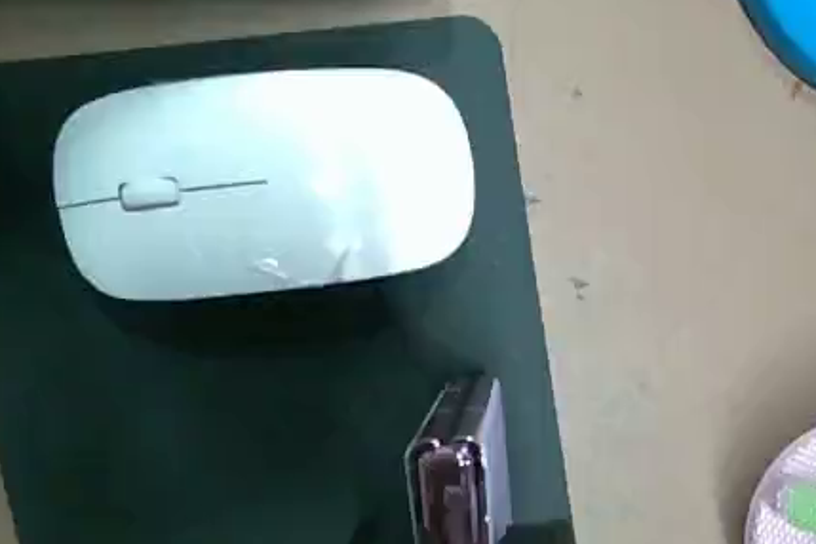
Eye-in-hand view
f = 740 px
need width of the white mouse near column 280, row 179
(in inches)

2.2 inches

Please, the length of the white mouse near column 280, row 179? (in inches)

Estimated 4.4 inches.

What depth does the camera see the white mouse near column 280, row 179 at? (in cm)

It's roughly 19.3 centimetres from the lens.

